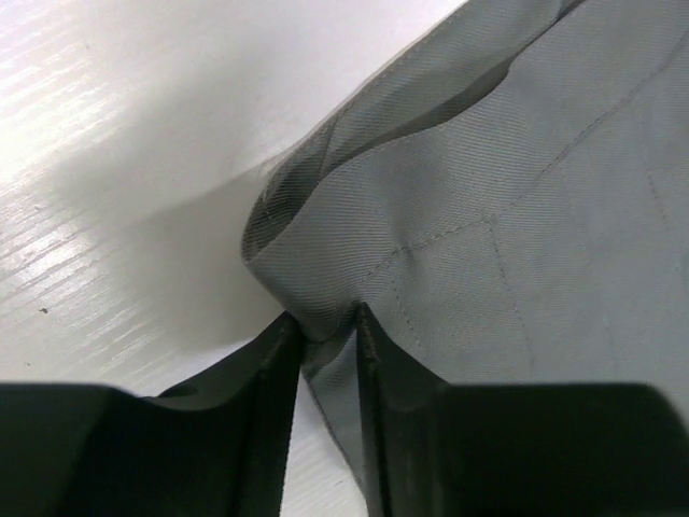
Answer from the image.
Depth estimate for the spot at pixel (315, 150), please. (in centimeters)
Depth: 13.4 centimeters.
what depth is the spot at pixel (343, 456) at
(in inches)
The camera is 6.9 inches from the spot at pixel (343, 456).
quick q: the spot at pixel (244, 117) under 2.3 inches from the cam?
No
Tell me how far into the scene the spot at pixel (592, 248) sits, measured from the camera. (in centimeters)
I'd estimate 17.5 centimeters.
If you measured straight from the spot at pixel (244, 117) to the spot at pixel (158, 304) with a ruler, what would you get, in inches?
The distance is about 2.5 inches.
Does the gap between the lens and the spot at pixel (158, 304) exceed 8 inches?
No
